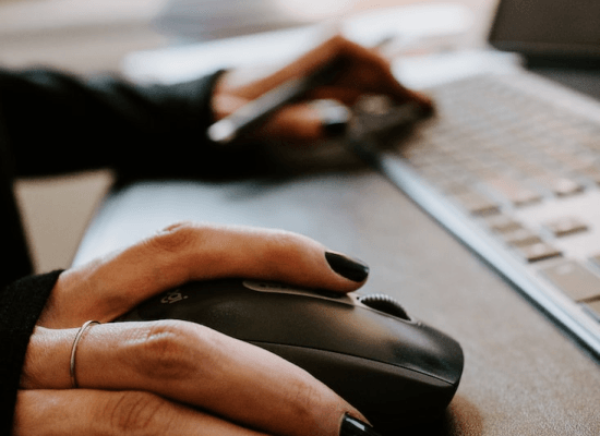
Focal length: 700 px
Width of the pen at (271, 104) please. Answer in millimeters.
10
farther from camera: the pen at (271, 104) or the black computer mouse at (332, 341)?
pen
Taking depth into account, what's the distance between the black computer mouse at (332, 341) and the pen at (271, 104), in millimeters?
172
